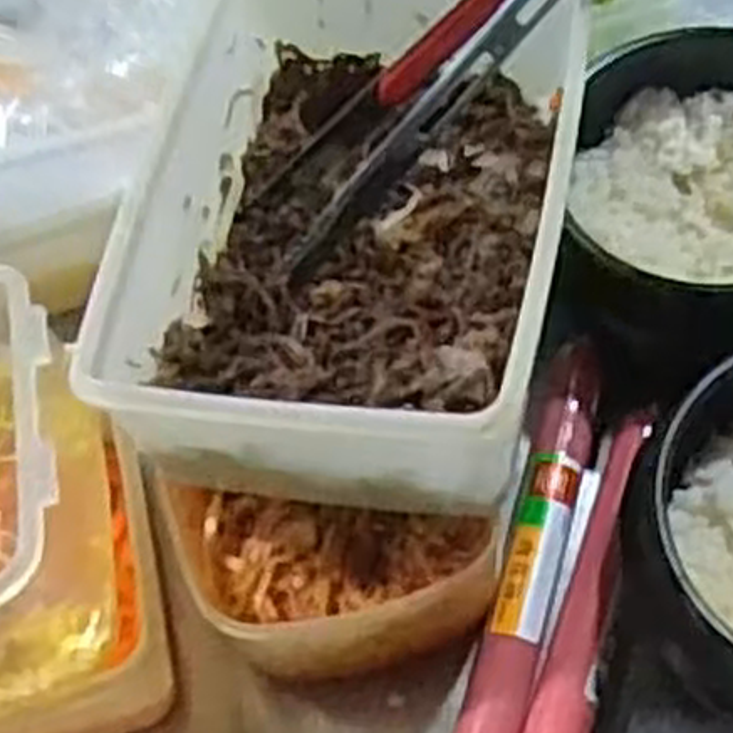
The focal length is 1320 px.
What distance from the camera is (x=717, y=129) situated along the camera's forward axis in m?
0.600

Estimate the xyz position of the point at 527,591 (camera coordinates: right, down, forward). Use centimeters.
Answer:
(6.3, 8.8, 51.3)

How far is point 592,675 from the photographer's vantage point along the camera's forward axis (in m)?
0.491

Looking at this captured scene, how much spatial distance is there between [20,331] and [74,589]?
3.73 inches

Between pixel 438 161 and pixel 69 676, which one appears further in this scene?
pixel 438 161

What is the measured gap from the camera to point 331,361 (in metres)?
0.483

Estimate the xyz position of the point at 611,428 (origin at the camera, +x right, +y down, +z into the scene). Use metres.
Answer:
(0.104, 0.026, 0.557)

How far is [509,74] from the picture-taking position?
1.813 ft

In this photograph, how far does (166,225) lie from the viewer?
491 millimetres

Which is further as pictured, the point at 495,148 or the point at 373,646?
the point at 495,148

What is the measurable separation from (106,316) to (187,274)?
6.8cm

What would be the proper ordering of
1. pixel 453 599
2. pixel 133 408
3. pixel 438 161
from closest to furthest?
1. pixel 133 408
2. pixel 453 599
3. pixel 438 161

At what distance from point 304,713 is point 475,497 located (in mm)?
136

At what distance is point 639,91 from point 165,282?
0.815 ft

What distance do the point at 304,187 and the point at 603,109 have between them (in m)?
0.154

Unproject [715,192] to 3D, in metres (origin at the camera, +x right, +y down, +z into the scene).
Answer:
(0.160, -0.080, 0.596)

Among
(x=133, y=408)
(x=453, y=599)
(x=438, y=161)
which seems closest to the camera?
(x=133, y=408)

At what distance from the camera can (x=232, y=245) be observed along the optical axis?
528 mm

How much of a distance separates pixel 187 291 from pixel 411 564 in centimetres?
13.4

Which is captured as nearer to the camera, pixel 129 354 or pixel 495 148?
pixel 129 354

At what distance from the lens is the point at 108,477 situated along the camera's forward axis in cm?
51.5

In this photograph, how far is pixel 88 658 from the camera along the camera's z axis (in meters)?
0.456

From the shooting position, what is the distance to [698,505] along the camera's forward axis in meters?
0.507
